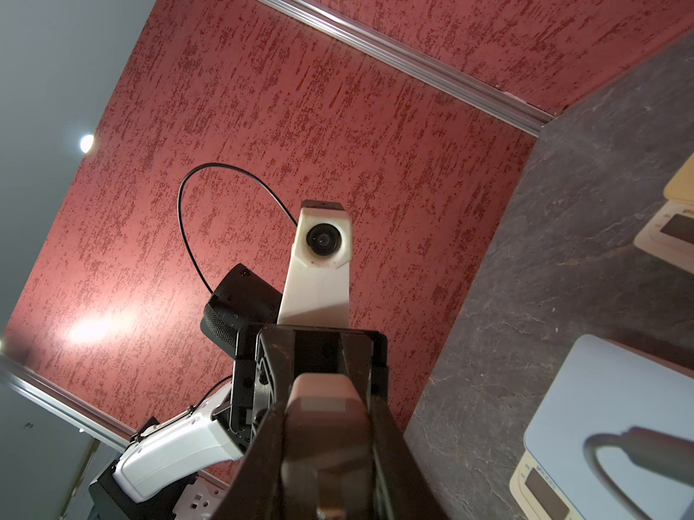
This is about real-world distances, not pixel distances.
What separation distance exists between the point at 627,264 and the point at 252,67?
0.74 metres

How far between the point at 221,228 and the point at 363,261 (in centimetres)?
33.6

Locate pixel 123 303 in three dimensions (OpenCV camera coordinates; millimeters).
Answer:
(-531, 96, 643)

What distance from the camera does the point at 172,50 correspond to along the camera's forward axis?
641 millimetres

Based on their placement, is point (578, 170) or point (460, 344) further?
point (460, 344)

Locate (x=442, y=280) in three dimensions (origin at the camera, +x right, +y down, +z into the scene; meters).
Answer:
(0.213, 0.043, 0.694)

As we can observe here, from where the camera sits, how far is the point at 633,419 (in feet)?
0.80

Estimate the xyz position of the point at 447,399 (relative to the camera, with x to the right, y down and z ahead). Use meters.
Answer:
(0.175, 0.231, 0.544)

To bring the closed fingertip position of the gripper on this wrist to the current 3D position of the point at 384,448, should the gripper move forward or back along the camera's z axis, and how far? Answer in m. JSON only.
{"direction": "back", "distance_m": 0.019}

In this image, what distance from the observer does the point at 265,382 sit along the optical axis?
0.534ft

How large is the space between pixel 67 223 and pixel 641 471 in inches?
38.61

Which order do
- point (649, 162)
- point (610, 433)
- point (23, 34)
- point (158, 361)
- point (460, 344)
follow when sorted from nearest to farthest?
point (610, 433), point (649, 162), point (460, 344), point (158, 361), point (23, 34)

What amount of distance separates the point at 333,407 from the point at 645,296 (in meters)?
0.37

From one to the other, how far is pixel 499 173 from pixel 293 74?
0.52 metres

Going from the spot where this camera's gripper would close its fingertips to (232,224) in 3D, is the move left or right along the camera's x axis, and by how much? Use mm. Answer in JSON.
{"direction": "left", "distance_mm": 260}

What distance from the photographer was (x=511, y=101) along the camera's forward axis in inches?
26.50

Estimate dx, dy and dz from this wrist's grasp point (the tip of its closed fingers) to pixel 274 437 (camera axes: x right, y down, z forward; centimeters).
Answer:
(-1.0, -0.5, -1.9)

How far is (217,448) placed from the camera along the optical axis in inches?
11.07

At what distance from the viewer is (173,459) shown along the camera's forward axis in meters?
0.30

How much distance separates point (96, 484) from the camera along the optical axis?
1.016 feet

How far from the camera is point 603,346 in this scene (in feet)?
0.95

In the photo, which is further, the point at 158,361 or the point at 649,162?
the point at 158,361

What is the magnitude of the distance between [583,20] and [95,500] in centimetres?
89.3

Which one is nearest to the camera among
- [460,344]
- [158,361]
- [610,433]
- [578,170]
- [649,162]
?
[610,433]

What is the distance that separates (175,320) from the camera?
0.65 m

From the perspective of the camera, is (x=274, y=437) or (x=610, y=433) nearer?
(x=274, y=437)

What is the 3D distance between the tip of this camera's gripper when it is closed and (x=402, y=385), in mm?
646
